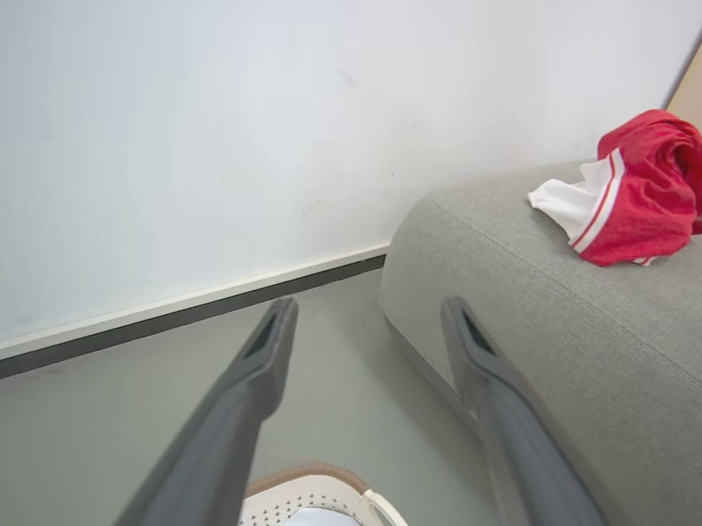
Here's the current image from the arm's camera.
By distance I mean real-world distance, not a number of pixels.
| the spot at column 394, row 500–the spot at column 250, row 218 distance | 20.5 in. |
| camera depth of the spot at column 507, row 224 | 17.8 in. |
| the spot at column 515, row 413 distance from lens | 2.6 in. |
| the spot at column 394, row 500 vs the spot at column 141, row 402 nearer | The spot at column 394, row 500. |
